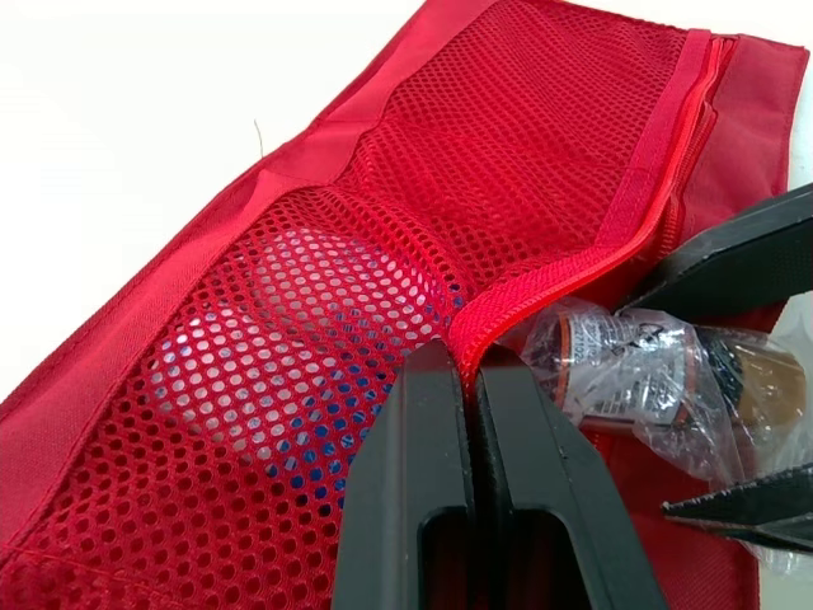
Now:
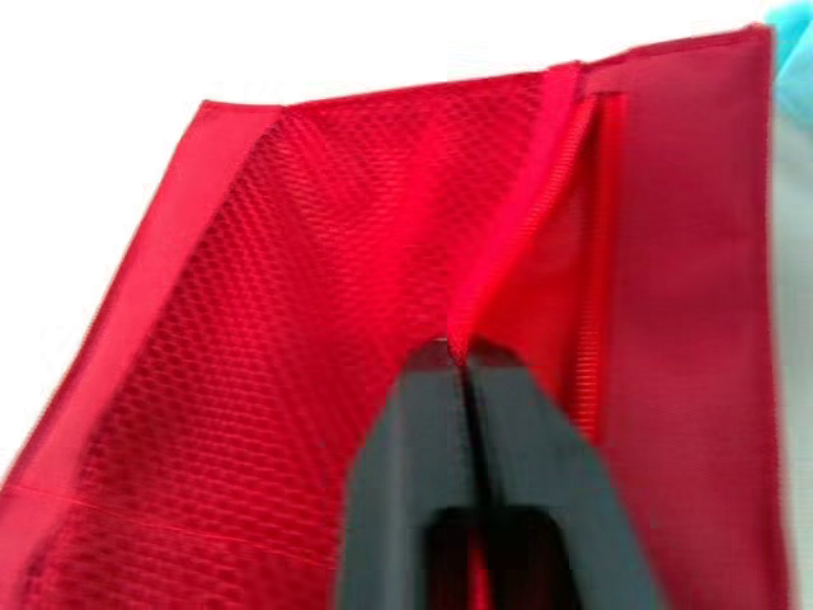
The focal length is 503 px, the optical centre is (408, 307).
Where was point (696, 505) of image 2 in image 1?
out of view
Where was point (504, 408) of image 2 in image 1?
on the gripper
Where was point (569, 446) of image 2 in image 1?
on the gripper
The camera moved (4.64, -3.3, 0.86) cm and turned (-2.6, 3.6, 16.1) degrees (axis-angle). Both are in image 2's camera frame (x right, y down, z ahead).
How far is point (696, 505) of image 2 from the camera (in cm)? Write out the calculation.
In image 1: out of view, so can't triangulate
Depth ≈ 8.7 cm
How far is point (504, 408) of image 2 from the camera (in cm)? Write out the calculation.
In image 1: it moves with the camera, so can't triangulate
Depth ≈ 6.7 cm
